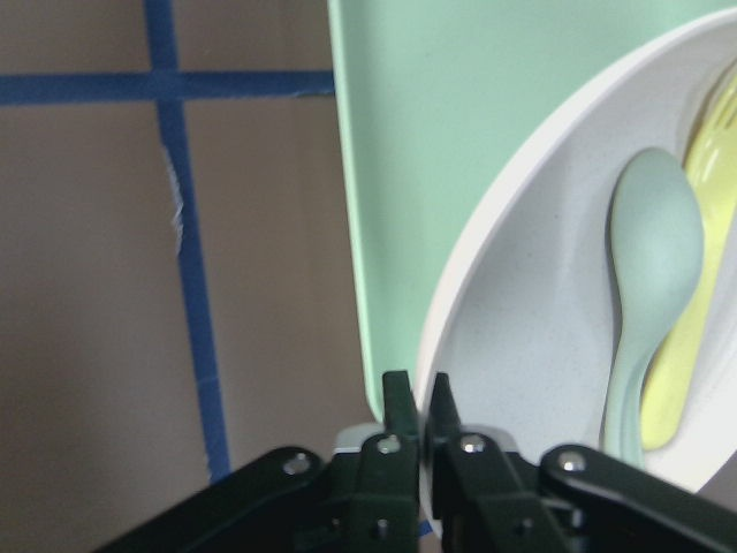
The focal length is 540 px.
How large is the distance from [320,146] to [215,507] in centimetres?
17.1

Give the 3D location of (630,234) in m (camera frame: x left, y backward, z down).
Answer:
(-0.079, -0.169, -0.013)

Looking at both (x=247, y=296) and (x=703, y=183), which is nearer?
(x=703, y=183)

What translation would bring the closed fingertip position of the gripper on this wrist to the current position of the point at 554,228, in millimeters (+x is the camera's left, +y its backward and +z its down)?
(-41, 0, -52)

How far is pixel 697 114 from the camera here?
0.166m

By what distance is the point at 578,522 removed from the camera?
101 mm

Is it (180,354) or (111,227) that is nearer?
(111,227)

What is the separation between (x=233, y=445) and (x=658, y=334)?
181 millimetres

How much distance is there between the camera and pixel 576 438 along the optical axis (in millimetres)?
196

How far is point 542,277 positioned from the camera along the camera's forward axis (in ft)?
0.539

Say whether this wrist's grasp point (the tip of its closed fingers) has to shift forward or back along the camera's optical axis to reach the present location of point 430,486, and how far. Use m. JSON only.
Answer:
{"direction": "back", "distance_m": 0.023}

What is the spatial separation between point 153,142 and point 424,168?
0.396 ft

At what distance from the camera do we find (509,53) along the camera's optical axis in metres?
0.266

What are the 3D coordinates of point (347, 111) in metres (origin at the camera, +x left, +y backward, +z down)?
(0.013, -0.235, -0.072)

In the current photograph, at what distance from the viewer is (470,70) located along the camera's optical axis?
0.259m

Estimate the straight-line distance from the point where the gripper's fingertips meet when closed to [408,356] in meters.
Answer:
0.116

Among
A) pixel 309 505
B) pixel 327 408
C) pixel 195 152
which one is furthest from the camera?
pixel 327 408

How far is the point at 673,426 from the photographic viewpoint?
0.682 ft

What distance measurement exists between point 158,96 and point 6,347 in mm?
108

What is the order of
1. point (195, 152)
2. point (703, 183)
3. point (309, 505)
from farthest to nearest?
point (195, 152)
point (703, 183)
point (309, 505)

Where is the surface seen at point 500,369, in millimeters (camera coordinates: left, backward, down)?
(-39, -170, 30)

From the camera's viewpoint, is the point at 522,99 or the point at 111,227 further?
the point at 522,99

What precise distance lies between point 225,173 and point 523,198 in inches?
4.95

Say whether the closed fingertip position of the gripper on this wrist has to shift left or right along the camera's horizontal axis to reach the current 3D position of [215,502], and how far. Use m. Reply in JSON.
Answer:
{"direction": "left", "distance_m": 0.040}

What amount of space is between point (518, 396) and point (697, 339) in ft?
0.251

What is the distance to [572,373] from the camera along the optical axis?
186 mm

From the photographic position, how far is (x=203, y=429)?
0.235 meters
